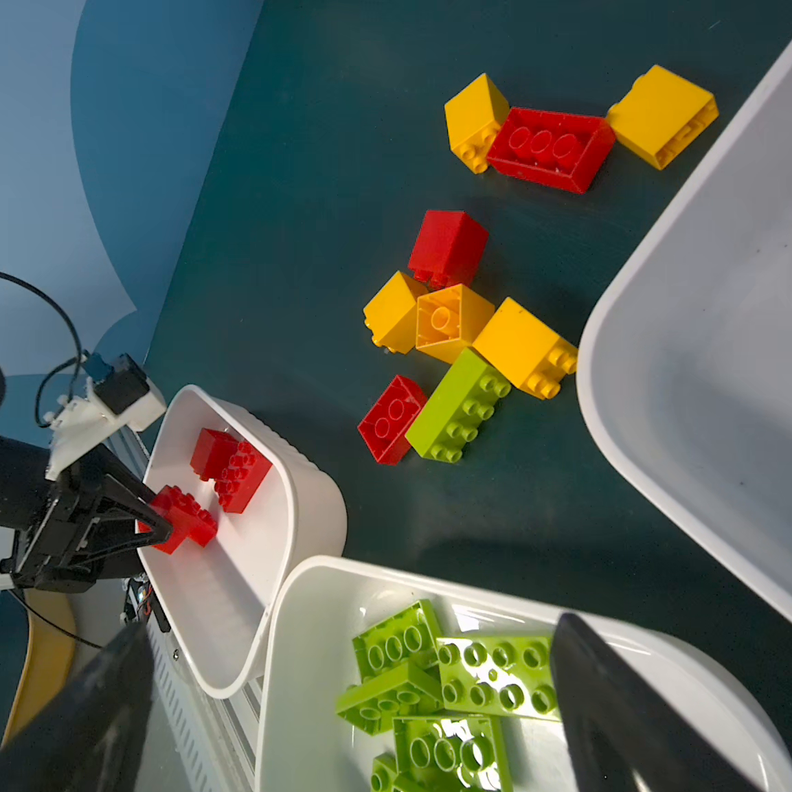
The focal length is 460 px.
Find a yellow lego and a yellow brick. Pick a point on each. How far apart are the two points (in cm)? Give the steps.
Yellow lego: at (665, 110), depth ≈ 22.9 cm
Yellow brick: at (477, 110), depth ≈ 29.9 cm
Gap across the image ≈ 8.2 cm
Depth gap = 29.9 − 22.9 = 7.0 cm
Total distance = √(gap across the image² + depth gap²) = √(8.2² + 7.0²) = 10.8 cm
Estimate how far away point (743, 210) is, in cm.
18.3
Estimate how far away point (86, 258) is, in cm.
69.5
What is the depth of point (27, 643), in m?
0.640
